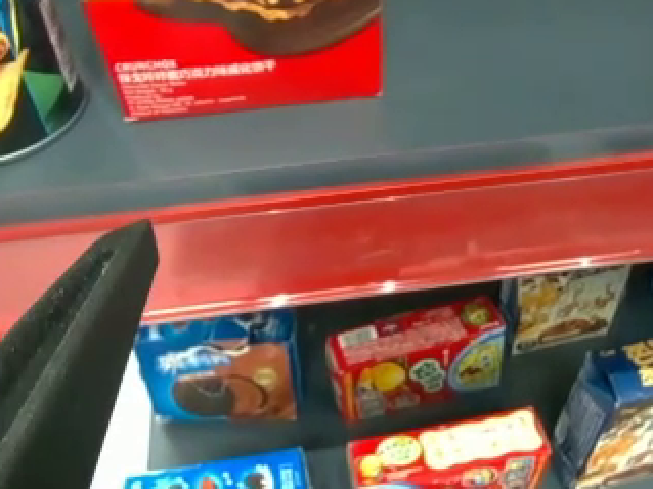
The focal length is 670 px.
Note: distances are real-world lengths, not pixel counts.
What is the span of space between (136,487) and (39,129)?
312mm

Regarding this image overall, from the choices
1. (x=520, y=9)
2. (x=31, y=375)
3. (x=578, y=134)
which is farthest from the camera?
(x=520, y=9)

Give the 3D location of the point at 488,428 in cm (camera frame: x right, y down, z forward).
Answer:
(12.0, 13.6, 48.1)

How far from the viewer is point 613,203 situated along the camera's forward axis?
0.746 feet

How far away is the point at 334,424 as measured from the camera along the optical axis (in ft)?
1.90

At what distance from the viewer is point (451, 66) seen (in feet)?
0.84

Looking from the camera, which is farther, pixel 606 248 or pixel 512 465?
pixel 512 465

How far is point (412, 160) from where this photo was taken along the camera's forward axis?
0.730ft

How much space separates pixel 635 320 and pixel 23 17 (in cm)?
58.5

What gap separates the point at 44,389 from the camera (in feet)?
0.28

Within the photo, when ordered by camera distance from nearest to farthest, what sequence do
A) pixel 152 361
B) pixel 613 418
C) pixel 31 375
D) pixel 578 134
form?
pixel 31 375, pixel 578 134, pixel 613 418, pixel 152 361

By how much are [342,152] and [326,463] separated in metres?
0.39

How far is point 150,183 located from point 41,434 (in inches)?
5.75

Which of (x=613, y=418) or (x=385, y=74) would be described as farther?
(x=613, y=418)

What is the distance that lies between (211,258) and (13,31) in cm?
9.2

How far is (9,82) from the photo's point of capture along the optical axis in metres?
0.22

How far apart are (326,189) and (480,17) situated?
0.11 m

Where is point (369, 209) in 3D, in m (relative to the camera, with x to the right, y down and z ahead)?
(0.014, -0.011, 0.221)

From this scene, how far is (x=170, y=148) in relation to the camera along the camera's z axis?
9.18 inches

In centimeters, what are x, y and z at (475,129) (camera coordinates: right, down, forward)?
(5.1, -3.9, 22.8)

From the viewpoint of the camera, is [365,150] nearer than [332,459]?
Yes

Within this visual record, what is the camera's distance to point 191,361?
1.781 feet

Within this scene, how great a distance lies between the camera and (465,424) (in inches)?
19.12
